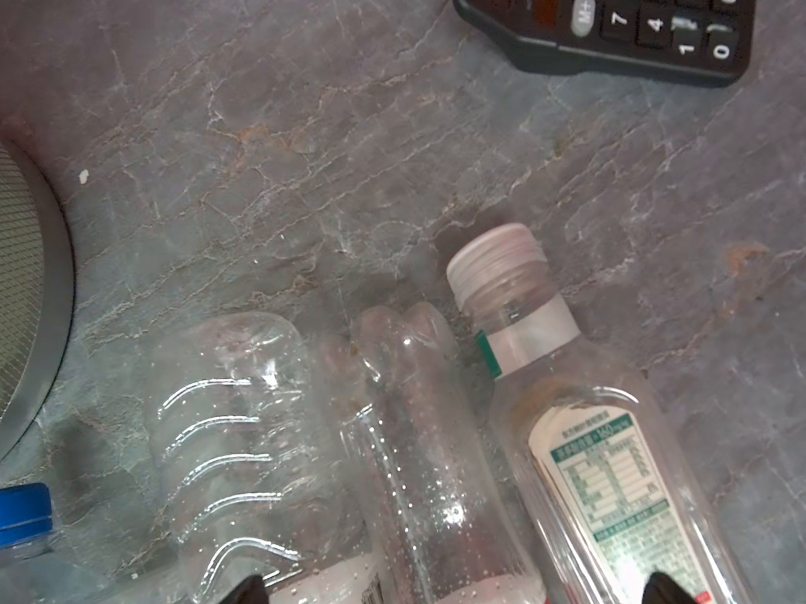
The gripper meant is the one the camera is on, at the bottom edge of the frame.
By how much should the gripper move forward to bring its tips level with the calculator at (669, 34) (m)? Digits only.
0.177
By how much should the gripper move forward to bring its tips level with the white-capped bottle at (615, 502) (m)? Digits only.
0.044
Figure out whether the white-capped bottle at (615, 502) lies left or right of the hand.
right
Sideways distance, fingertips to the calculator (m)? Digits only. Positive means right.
0.100
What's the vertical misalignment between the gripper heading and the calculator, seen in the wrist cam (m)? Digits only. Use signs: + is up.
0.126
